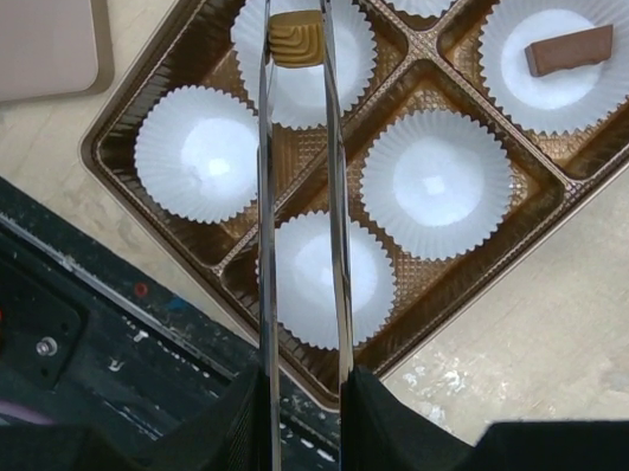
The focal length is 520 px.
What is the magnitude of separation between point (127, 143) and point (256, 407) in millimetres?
222

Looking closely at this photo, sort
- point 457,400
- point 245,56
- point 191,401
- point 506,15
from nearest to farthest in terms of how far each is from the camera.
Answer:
point 506,15, point 245,56, point 457,400, point 191,401

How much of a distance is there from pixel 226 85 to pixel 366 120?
0.09 m

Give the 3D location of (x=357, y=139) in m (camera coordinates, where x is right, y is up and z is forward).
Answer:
(0.021, 0.048, 0.256)

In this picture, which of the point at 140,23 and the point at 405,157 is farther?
the point at 140,23

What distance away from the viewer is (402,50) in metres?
0.24

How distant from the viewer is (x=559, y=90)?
252 millimetres

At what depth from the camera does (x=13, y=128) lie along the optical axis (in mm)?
349

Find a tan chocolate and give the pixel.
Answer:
[297, 37]

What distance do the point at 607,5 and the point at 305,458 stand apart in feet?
0.99

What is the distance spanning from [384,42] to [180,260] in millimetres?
151

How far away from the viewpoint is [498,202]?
253mm

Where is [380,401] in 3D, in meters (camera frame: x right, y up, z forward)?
(0.014, -0.034, 0.105)

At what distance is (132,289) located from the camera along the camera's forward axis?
35.0 centimetres

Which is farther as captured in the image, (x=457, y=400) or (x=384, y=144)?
(x=457, y=400)

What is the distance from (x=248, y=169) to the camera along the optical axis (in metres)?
0.29

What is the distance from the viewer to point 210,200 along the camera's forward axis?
29.3 centimetres

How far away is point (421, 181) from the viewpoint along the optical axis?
27.9cm
